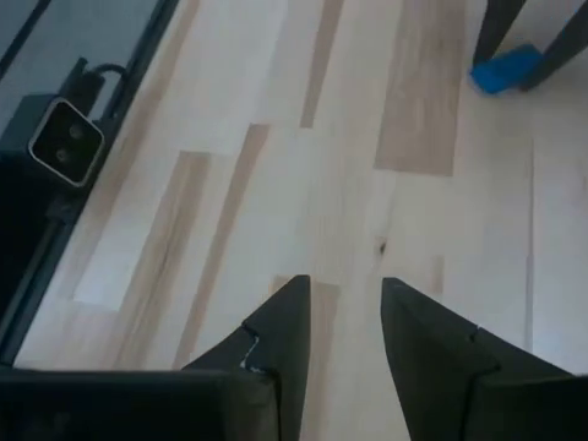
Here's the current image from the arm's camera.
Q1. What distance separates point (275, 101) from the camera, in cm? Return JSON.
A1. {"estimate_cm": 27.5}

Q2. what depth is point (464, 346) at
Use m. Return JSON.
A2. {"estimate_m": 0.066}

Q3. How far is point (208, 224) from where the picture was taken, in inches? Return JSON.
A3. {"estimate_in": 9.7}

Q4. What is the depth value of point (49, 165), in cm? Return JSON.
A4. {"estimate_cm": 23.9}

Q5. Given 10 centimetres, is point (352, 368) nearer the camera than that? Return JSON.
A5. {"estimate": false}

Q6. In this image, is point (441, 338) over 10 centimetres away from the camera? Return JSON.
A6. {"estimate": false}

